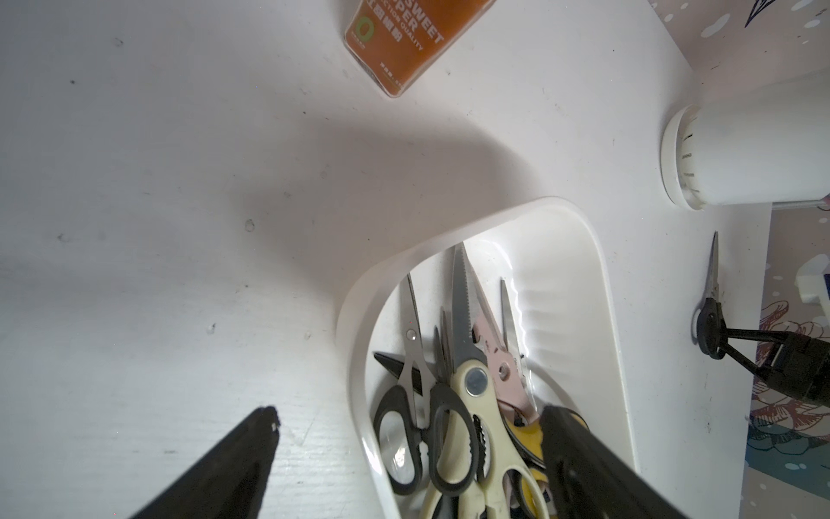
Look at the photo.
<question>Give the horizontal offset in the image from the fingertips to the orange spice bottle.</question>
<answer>5 millimeters to the left.</answer>
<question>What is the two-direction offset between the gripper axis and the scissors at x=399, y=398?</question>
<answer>6 millimeters to the left and 62 millimeters down.</answer>
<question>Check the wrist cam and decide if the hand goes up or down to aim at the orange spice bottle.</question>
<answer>Up.</answer>
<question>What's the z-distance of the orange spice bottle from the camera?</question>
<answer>134 millimeters.</answer>
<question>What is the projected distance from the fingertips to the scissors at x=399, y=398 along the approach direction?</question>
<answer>56 millimeters.</answer>
